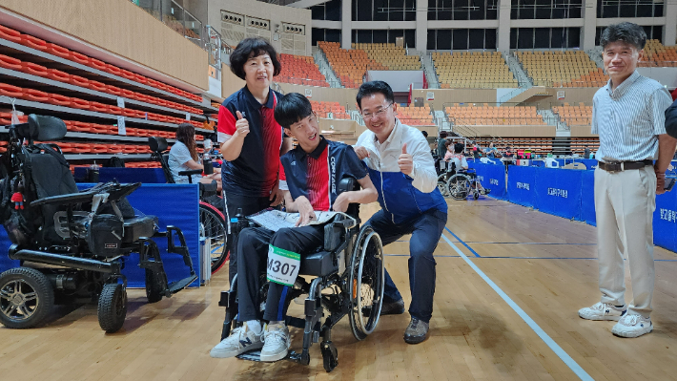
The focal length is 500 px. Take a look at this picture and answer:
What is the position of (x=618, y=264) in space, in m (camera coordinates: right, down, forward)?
(1.50, 0.39, 2.68)

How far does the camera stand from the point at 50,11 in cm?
455

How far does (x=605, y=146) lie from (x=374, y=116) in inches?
49.2

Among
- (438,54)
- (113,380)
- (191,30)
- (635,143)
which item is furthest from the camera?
(438,54)

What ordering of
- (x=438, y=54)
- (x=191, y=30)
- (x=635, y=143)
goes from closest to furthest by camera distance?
(x=635, y=143) < (x=191, y=30) < (x=438, y=54)

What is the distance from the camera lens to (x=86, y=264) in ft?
8.57

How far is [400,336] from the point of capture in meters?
2.57

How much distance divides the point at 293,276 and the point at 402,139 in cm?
105

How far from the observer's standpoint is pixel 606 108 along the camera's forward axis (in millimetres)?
2646

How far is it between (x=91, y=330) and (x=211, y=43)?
334 inches

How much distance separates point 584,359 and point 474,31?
26387 mm

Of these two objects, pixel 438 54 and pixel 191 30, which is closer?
pixel 191 30

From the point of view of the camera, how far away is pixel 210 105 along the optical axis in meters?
10.7

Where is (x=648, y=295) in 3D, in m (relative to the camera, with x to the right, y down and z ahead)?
(1.57, 0.53, 2.53)

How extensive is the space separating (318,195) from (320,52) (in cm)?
2434

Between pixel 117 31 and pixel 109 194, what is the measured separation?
4048 millimetres

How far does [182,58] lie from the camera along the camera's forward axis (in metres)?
8.23

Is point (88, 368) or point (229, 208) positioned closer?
point (88, 368)

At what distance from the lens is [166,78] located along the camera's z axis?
25.7 ft

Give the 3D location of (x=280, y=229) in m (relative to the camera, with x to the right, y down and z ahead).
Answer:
(-0.23, 0.16, 2.01)

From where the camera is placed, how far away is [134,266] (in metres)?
3.41

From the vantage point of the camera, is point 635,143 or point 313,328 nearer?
point 313,328

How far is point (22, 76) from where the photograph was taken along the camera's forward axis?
432cm
